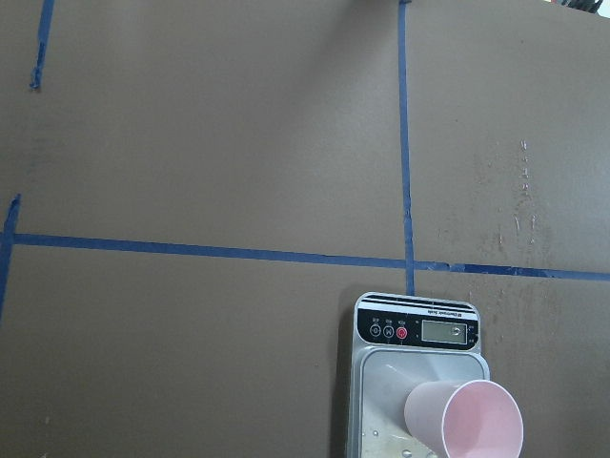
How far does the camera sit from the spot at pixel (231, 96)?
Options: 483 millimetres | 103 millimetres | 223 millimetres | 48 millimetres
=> 483 millimetres
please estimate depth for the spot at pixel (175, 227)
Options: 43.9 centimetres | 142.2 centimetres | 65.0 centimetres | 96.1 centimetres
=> 43.9 centimetres
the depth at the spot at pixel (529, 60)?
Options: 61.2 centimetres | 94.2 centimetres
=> 61.2 centimetres
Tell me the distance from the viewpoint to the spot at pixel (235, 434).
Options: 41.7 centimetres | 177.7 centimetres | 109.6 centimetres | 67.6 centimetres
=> 41.7 centimetres
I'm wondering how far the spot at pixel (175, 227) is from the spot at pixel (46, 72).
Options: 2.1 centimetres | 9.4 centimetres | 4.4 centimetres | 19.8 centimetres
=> 19.8 centimetres
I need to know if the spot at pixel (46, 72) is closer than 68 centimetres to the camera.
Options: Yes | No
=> Yes
